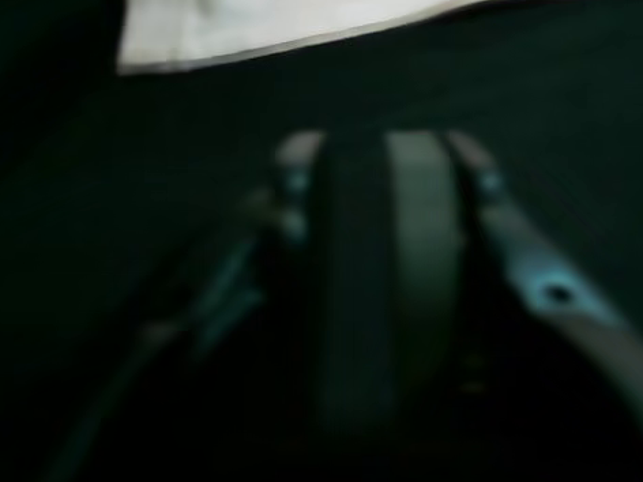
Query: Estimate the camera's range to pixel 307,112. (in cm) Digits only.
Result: 20.2
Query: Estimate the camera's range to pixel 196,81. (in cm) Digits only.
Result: 22.5
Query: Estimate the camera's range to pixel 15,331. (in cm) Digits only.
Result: 22.0
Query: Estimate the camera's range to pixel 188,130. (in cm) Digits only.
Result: 22.0
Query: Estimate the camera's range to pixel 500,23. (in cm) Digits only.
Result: 18.6
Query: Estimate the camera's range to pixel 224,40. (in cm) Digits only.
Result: 22.3
